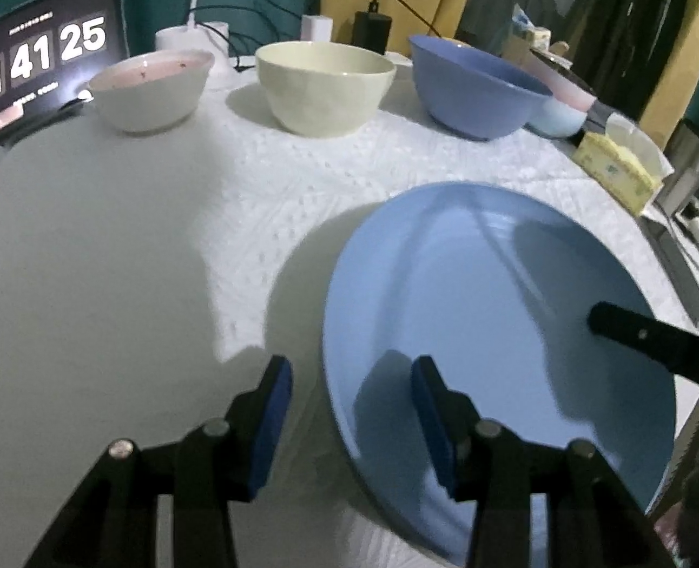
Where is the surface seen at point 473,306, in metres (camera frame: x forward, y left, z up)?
(0.153, -0.060, -0.011)

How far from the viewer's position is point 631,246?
0.840ft

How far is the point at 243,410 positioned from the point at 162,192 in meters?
0.172

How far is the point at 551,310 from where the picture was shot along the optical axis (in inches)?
6.25

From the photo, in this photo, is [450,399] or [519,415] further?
[519,415]

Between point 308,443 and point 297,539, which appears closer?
point 297,539

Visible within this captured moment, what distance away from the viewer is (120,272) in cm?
14.8

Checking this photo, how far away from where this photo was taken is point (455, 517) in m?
0.094

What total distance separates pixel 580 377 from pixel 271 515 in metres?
0.157

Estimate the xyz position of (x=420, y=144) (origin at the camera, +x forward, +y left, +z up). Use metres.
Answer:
(0.283, -0.065, 0.128)

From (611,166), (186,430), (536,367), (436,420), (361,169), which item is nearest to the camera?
(436,420)

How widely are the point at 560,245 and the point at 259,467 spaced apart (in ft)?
0.654

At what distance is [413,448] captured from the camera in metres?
0.108

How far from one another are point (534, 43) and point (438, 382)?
575mm

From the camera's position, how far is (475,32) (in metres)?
0.642

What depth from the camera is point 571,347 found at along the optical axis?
0.146 meters

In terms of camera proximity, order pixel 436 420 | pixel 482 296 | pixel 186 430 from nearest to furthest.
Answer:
pixel 436 420 → pixel 186 430 → pixel 482 296

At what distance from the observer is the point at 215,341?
0.453 ft

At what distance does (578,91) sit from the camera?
0.288 metres

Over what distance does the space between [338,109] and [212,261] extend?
5.92 inches

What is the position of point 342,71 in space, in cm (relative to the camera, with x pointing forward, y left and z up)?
(28.1, 0.7, 21.1)

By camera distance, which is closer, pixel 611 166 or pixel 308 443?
pixel 308 443

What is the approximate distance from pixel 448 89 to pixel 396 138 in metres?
0.070
